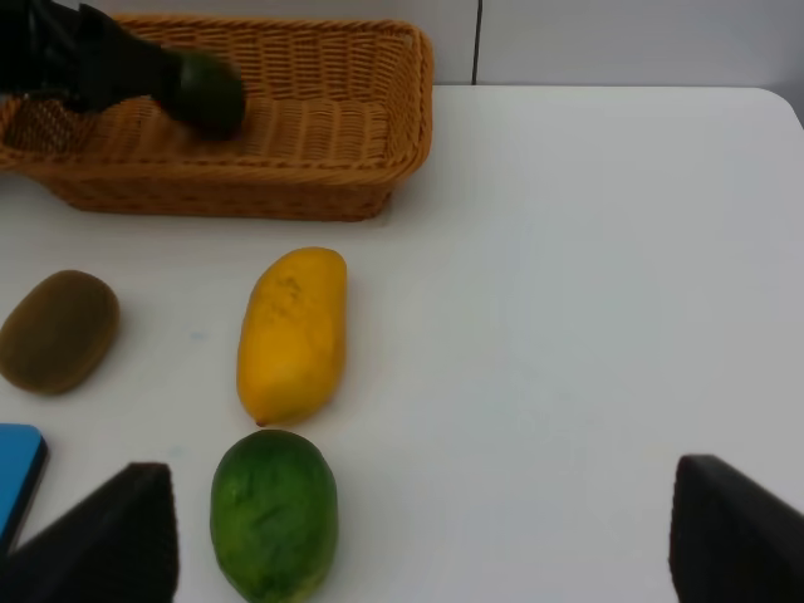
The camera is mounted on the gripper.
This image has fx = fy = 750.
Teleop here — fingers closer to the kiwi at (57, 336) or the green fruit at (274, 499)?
the green fruit
